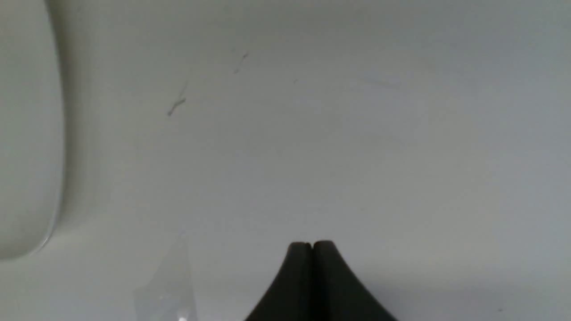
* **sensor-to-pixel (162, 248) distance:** 30 centimeters.
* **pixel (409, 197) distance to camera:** 28 centimeters.
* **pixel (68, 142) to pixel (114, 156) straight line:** 4 centimeters.
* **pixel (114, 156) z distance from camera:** 30 centimeters.
